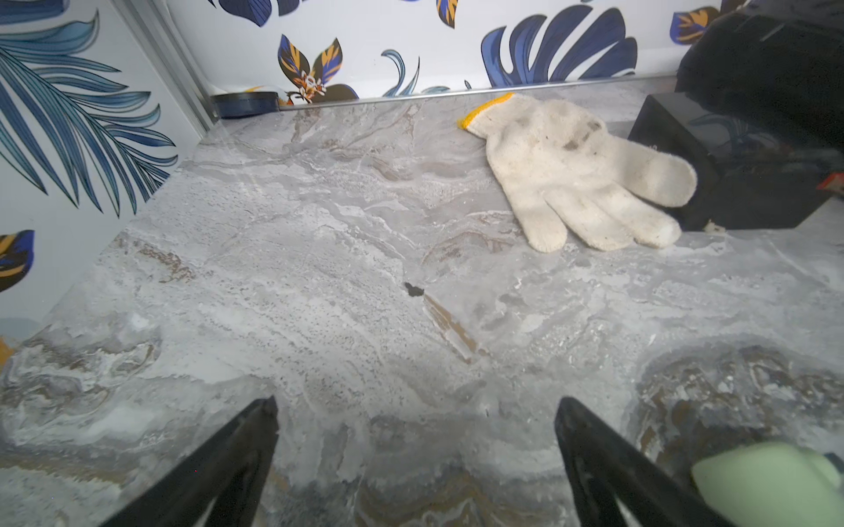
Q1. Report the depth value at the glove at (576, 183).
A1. 23.0 cm

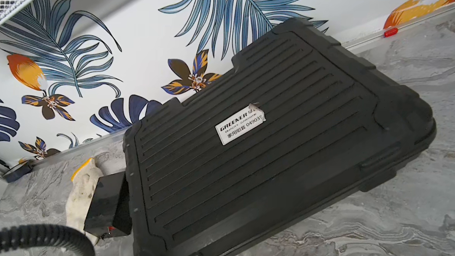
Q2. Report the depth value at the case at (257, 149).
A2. 32.3 cm

